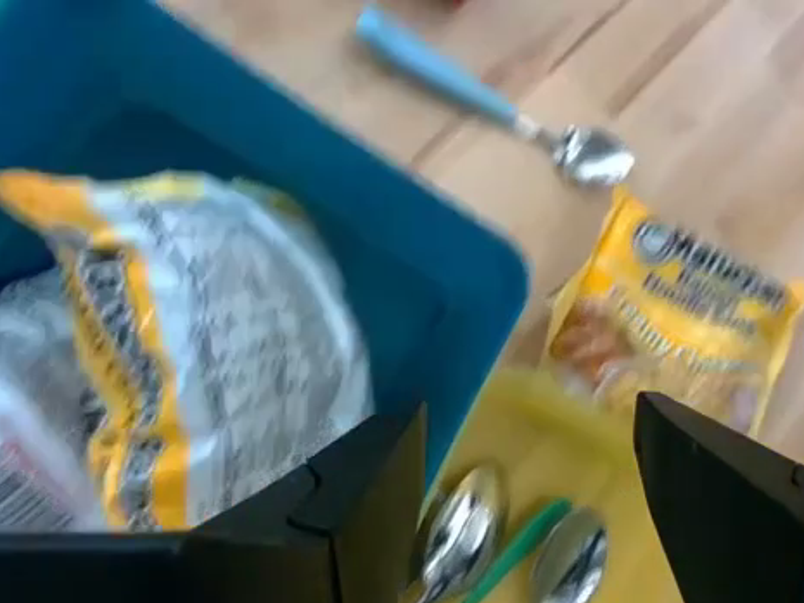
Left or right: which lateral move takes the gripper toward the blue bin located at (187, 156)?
left

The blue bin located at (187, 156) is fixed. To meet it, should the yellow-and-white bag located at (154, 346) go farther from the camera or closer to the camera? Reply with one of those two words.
farther

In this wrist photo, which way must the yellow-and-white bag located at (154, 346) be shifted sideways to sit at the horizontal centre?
right

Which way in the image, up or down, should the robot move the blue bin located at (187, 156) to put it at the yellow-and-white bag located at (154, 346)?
down

